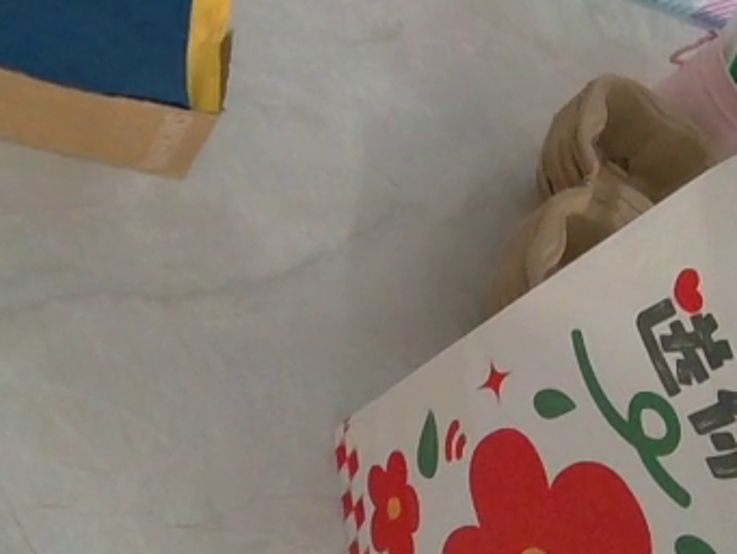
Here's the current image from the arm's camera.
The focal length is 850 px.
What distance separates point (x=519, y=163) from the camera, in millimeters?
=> 575 millimeters
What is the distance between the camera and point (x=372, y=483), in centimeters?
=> 37.7 centimeters
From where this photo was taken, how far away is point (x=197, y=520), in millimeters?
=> 364 millimeters
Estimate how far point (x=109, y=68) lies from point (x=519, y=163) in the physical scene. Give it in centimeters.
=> 28.7 centimeters
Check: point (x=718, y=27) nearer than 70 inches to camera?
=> Yes
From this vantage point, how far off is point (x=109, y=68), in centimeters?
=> 39.7 centimeters
